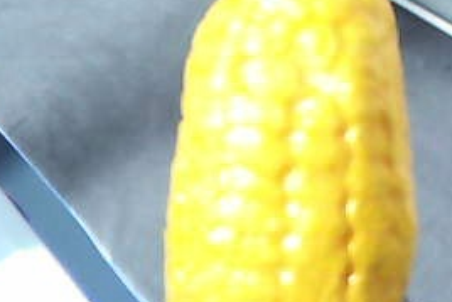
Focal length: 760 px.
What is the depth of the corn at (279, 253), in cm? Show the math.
True size ≈ 3.4 cm
Edge pixels: (165, 250), (413, 258)
Apparent size = √((413 - 165)² + (258 - 250)²) = 248 px
Depth = focal length · true size / apparent size = 760 · 3.4 / 248 = 10.4 cm
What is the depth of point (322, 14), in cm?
10.0
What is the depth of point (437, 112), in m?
0.506
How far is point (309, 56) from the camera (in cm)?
9.9
